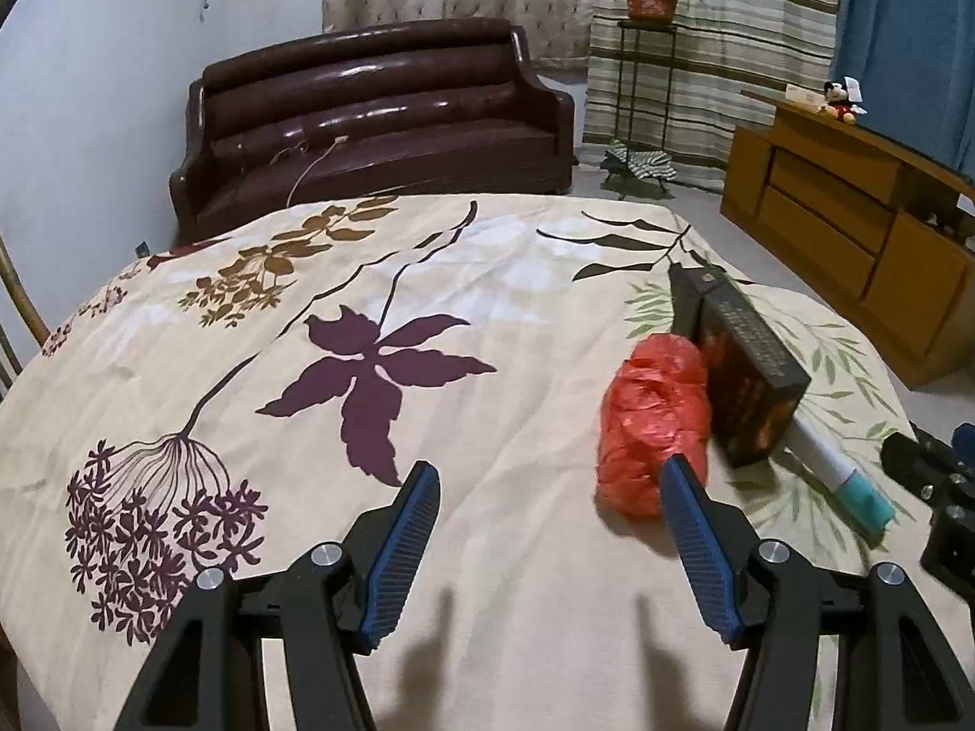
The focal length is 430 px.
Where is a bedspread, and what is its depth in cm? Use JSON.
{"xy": [252, 387], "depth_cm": 20.1}
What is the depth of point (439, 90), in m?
1.913
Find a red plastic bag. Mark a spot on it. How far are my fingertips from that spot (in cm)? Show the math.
Where the fingertips would meet: pixel (547, 473), depth ≈ 13.1 cm
Red plastic bag: pixel (657, 407), depth ≈ 15.3 cm
Forward = object depth - fingertip depth = 15.3 - 13.1 = 2.2 cm
Right of the fingertips ≈ 4.0 cm
Down from the fingertips ≈ -1.8 cm
Total distance = √(forward² + right² + down²) = √(2.2² + 4.0² + (-1.8)²) = 4.9 cm
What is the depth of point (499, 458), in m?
0.180
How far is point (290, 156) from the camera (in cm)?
159.3
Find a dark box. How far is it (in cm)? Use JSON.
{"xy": [754, 387], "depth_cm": 15.7}
